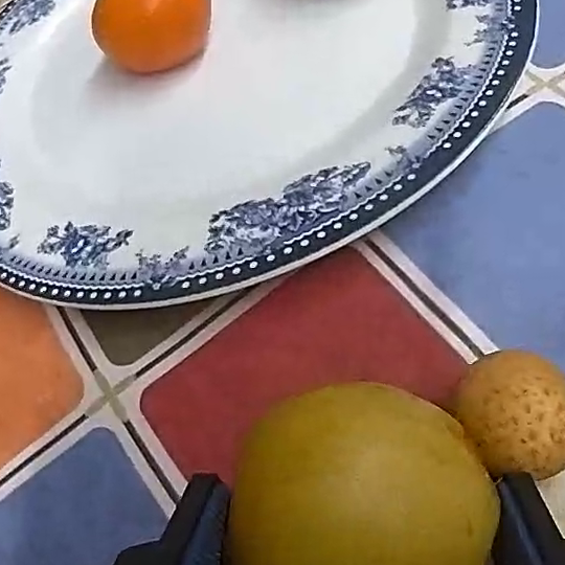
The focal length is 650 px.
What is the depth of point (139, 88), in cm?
20.0
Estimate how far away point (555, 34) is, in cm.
18.9
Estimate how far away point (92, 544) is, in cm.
14.1
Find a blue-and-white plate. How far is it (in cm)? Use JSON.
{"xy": [91, 182], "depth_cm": 18.4}
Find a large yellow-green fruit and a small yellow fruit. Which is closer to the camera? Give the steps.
Large yellow-green fruit: at (364, 503), depth ≈ 9.6 cm
Small yellow fruit: at (516, 405), depth ≈ 11.8 cm
Depths: 9.6 < 11.8
Answer: large yellow-green fruit
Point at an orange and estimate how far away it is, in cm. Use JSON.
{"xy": [150, 22], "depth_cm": 18.0}
